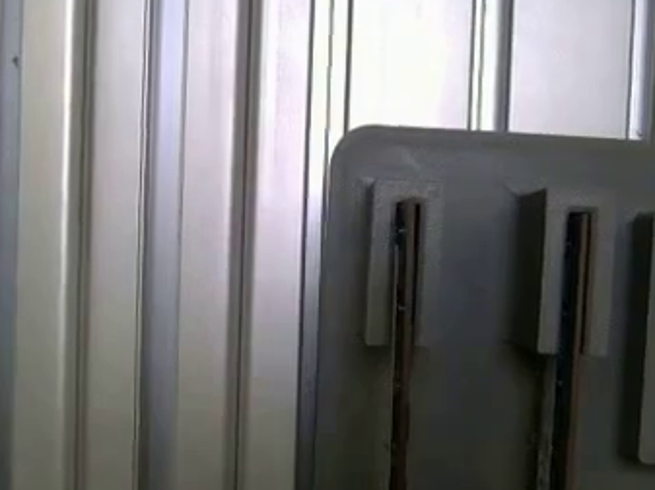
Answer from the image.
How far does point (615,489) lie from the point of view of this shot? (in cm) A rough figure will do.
18

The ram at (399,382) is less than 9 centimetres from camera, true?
nope

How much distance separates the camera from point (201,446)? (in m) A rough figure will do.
0.18

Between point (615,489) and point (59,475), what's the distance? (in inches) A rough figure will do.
5

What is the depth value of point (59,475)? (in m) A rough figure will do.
0.18

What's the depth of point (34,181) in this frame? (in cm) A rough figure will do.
19

